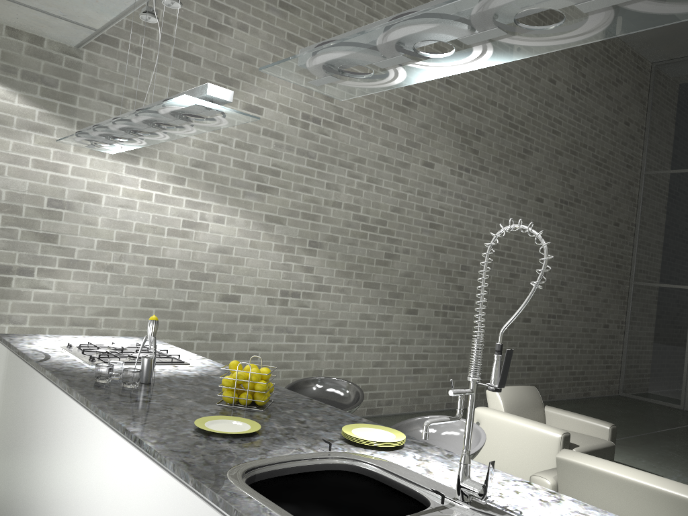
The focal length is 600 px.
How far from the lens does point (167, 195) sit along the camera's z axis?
16.4ft

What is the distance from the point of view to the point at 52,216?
442 cm

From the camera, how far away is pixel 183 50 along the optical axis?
5.01m

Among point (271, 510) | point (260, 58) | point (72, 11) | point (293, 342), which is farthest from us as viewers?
point (293, 342)

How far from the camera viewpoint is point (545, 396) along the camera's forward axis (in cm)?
901

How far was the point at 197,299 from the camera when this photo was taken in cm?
521

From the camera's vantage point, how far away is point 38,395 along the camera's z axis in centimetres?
259

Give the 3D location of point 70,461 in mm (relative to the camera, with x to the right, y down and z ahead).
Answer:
(-1006, 747, 2190)

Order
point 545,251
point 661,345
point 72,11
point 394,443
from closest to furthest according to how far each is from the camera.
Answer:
point 545,251
point 394,443
point 72,11
point 661,345

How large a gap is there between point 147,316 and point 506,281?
16.6 feet

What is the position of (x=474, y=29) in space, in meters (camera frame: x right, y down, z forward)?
(0.26, -0.45, 1.18)

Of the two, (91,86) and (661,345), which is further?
(661,345)

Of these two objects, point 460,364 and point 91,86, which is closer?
point 91,86

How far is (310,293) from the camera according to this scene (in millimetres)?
6019

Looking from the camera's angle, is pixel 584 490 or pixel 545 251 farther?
pixel 584 490

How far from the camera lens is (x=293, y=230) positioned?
5.84 m

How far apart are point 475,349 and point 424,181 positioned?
5.61 metres

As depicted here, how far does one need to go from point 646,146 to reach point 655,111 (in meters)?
0.63

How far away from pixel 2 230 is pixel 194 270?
4.95ft

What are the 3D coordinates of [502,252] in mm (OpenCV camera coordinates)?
(2162, -69, 8107)

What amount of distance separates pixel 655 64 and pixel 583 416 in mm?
8081

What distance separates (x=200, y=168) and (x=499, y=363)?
414 cm

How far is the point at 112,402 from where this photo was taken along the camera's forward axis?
2131mm
